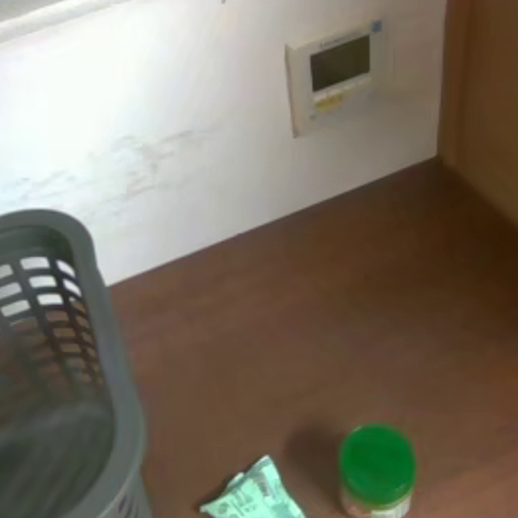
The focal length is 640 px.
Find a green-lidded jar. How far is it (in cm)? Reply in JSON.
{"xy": [376, 459], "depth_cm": 55.6}
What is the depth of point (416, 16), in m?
0.783
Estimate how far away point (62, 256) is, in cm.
54.8
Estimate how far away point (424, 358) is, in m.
0.716
